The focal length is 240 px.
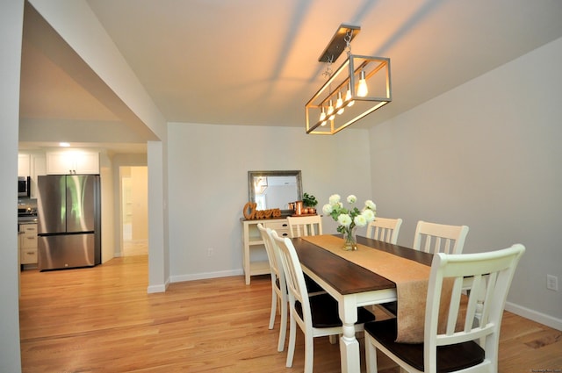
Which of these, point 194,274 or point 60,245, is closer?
point 194,274

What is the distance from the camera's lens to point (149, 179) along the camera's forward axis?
3.15m

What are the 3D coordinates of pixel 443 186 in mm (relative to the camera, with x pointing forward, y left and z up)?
(2896, -1940, 0)

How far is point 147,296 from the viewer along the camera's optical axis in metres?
3.00

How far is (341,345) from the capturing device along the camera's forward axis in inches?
48.9

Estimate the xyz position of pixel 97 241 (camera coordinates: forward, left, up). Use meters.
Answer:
(4.43, 3.33, -1.01)

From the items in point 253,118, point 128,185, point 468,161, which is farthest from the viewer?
point 128,185

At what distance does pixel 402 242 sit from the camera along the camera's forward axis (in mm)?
3533

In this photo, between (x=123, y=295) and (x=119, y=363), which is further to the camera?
(x=123, y=295)

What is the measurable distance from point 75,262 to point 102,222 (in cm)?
77

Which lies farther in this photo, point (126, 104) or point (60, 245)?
point (60, 245)

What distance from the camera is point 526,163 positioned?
215 centimetres

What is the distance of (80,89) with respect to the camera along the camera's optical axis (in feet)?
8.27

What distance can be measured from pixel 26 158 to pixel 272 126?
438cm

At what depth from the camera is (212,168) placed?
3715mm

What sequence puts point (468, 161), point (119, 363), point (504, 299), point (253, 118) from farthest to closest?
point (253, 118) → point (468, 161) → point (119, 363) → point (504, 299)

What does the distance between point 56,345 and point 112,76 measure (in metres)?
2.24

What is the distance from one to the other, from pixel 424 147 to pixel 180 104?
122 inches

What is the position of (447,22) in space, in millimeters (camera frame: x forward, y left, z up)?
(1646, -1127, 1112)

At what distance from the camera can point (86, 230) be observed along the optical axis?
4340mm

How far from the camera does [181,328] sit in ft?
7.36

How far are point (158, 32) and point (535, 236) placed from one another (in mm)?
3418

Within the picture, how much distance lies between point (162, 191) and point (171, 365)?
203 centimetres
